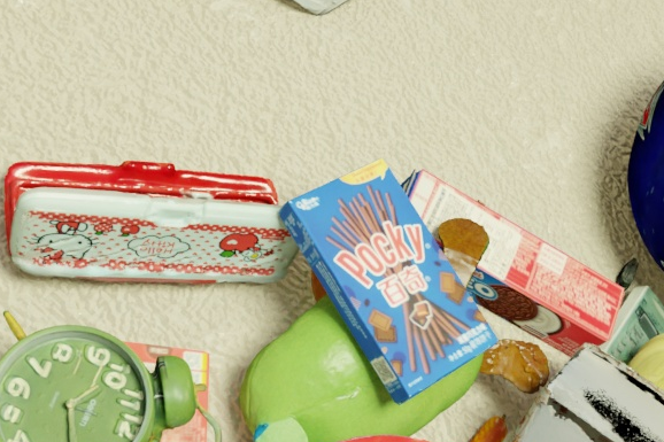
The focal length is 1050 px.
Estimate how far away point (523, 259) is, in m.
0.843
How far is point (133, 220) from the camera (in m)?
0.693
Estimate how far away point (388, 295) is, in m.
0.716
